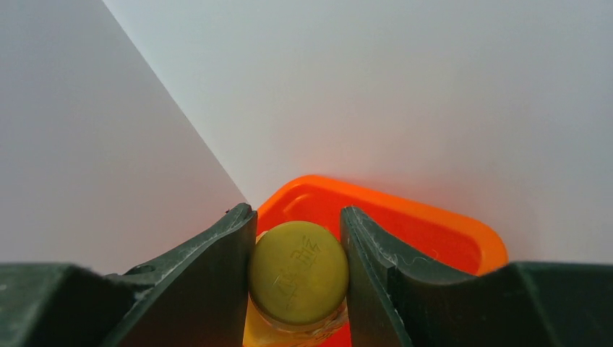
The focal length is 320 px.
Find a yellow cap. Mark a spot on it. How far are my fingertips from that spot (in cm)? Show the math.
Where the fingertips would meet: pixel (297, 211), depth: about 14.9 cm
Yellow cap: pixel (298, 267), depth: about 10.9 cm
Forward = object depth - fingertip depth = 10.9 - 14.9 = -4.0 cm
Right of the fingertips: about 0.1 cm
Down from the fingertips: about 1.5 cm
Straight-line distance = sqrt(forward^2 + right^2 + down^2) = sqrt((-4.0)^2 + 0.1^2 + 1.5^2) = 4.3 cm
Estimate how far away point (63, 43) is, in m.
0.394
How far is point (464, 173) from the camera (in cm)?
29.0
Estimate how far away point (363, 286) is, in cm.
9.3
